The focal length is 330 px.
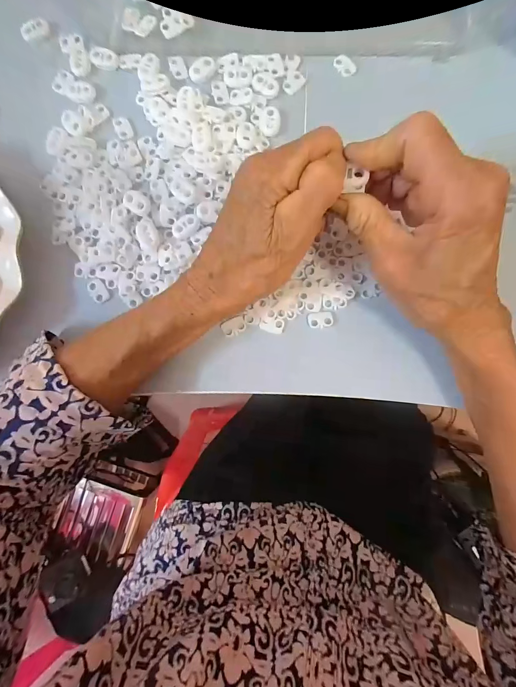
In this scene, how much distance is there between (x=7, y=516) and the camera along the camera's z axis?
0.206 metres

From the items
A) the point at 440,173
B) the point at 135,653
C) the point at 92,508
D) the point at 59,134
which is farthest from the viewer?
the point at 92,508

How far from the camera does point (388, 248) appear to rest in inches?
7.11

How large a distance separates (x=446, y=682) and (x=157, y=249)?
37.6cm

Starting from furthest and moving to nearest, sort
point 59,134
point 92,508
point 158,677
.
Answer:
point 92,508
point 59,134
point 158,677

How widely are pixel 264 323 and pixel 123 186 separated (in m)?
0.151

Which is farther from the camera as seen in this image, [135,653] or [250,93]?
[250,93]

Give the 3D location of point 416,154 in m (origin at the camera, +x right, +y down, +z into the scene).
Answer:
(0.075, -0.089, 0.155)

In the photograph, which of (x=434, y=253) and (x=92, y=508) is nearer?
(x=434, y=253)

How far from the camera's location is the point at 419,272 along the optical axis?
0.572ft

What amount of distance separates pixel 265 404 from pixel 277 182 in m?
0.299

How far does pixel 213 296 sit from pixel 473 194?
0.444 feet

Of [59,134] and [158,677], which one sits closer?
[158,677]

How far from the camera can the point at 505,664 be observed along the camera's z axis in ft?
0.741

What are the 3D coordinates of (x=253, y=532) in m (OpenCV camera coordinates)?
(-0.005, 0.185, 0.318)

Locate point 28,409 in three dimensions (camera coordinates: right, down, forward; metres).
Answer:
(-0.136, 0.039, 0.194)

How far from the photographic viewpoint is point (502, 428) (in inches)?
8.04

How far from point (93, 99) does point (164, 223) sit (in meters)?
0.115

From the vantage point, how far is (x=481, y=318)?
180 millimetres

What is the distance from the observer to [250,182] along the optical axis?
0.563ft

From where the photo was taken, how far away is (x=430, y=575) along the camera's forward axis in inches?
16.15

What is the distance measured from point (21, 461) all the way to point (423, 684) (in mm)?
282

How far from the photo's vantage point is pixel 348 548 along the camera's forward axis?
312 mm
